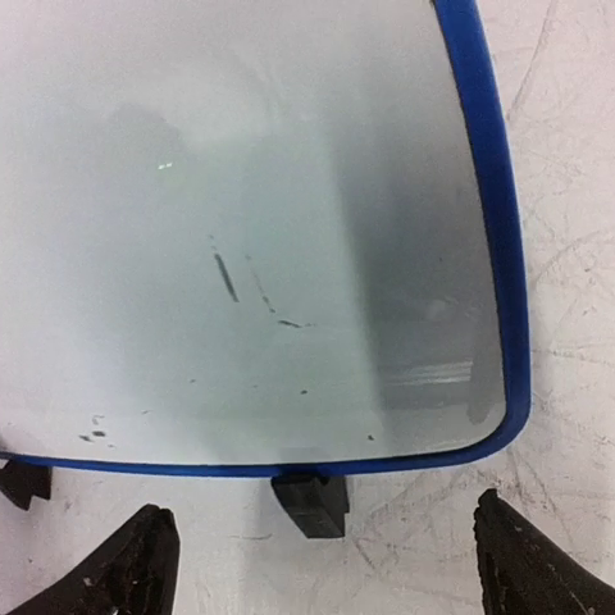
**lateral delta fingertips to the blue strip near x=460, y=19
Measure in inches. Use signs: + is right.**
0.7

